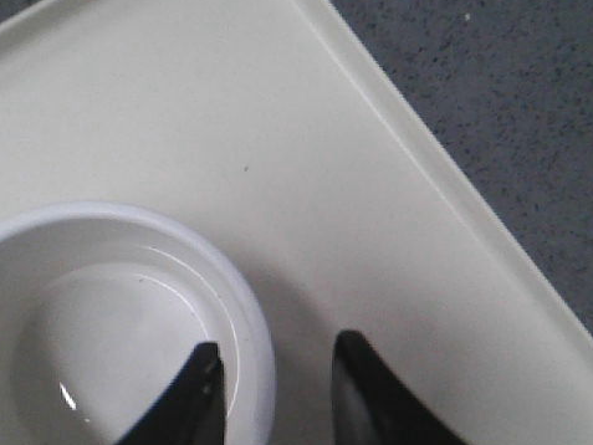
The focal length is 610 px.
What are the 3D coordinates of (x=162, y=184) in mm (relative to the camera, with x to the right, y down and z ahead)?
(-55, -16, 250)

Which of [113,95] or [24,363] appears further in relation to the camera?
[113,95]

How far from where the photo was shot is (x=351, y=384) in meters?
0.10

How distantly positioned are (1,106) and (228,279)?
141mm

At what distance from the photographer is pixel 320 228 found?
10.29 inches

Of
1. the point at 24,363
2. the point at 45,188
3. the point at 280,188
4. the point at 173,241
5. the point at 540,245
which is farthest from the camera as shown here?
the point at 540,245

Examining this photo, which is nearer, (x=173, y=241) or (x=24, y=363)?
(x=173, y=241)

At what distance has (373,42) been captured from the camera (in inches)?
11.17

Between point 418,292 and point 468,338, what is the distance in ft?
0.09

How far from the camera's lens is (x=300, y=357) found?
250mm

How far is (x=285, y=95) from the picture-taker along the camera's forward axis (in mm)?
268

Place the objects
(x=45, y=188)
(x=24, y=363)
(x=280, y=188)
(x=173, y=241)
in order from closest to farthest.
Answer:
1. (x=173, y=241)
2. (x=24, y=363)
3. (x=45, y=188)
4. (x=280, y=188)

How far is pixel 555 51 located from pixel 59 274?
0.25 meters

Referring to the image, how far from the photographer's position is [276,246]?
0.840ft

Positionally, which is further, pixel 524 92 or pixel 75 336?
pixel 524 92

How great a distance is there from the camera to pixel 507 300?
272 millimetres

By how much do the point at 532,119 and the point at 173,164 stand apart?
170mm

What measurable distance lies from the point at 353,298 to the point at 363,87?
94 mm

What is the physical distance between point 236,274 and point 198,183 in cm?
9.7

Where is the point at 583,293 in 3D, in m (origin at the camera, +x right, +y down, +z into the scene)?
(0.130, 0.032, 0.284)

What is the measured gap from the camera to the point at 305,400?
0.811 feet

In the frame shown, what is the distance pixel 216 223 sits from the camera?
0.828 feet

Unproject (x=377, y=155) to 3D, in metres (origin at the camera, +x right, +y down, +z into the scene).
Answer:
(0.036, -0.029, 0.272)
